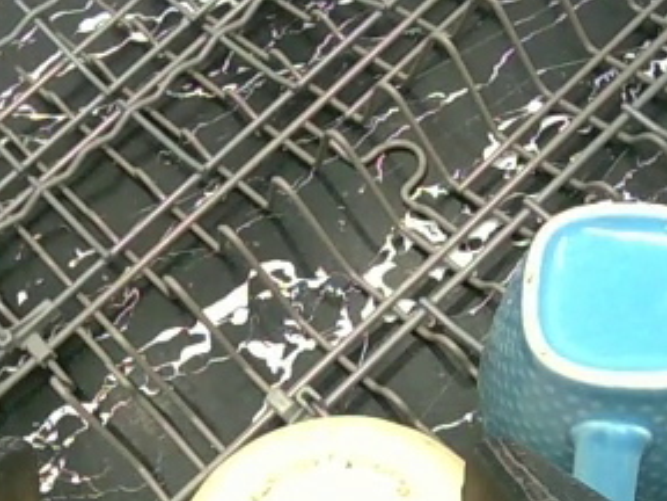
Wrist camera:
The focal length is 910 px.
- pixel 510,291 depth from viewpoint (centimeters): 24.1
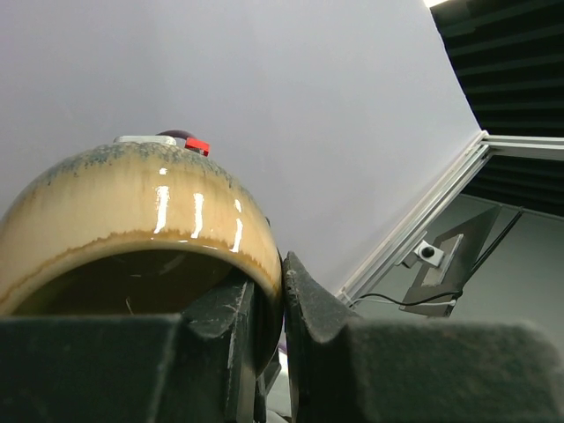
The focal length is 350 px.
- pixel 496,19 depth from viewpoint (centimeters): 196.6
